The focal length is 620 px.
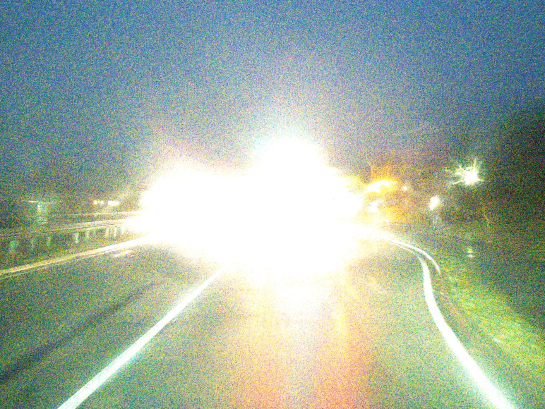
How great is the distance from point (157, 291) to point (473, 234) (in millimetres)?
27471

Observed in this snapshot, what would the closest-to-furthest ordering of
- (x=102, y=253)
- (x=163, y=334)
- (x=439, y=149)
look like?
(x=163, y=334)
(x=102, y=253)
(x=439, y=149)

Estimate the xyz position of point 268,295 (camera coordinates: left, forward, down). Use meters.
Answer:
(0.08, 10.72, 1.48)

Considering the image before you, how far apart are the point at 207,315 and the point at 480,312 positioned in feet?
12.6

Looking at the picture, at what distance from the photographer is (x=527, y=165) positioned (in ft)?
128

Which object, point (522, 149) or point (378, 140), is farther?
point (378, 140)

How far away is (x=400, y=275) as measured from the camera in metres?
14.3

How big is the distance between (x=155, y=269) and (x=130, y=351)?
333 inches

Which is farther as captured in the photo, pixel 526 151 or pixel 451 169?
pixel 451 169

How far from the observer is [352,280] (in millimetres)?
12652

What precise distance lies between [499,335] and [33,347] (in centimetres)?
510

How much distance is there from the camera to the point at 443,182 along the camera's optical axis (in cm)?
5240

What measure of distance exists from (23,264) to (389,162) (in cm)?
5086

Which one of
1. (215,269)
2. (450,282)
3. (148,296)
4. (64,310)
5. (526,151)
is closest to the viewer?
(64,310)

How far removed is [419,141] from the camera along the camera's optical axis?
173 feet

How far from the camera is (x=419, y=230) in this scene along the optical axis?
53051 millimetres

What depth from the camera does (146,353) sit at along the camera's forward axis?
6.91m

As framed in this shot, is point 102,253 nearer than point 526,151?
Yes

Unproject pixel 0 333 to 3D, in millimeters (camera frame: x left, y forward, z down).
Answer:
(3138, 7418, 1422)

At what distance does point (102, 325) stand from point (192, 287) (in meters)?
3.70

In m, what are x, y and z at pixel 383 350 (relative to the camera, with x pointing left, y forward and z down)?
(-1.22, 6.86, 1.54)

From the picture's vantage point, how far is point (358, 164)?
62.4 meters

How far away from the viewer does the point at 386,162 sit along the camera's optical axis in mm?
61991
